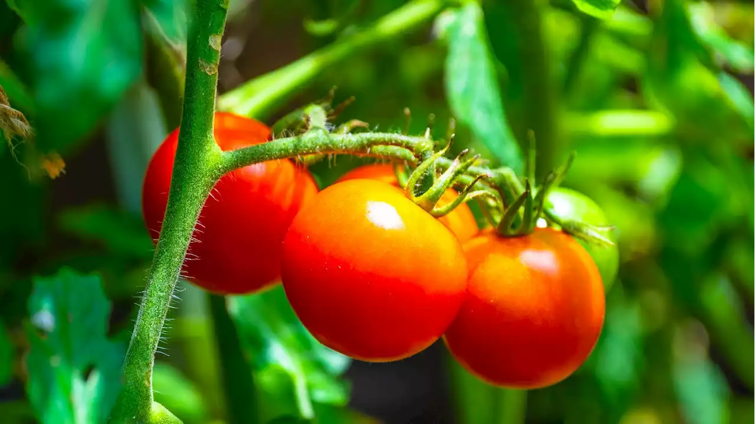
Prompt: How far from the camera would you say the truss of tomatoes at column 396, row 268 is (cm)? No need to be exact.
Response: Somewhere near 31 centimetres.

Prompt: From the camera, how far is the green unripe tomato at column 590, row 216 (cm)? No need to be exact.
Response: The camera is 37 centimetres from the green unripe tomato at column 590, row 216.

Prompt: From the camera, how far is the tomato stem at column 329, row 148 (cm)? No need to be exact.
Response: Around 31 centimetres.

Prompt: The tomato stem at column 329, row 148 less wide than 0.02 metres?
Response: yep

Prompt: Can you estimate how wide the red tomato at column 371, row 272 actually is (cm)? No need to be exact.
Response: About 6 centimetres, judging by the image.

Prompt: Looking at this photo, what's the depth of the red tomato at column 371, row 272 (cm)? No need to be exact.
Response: 31 centimetres or so.

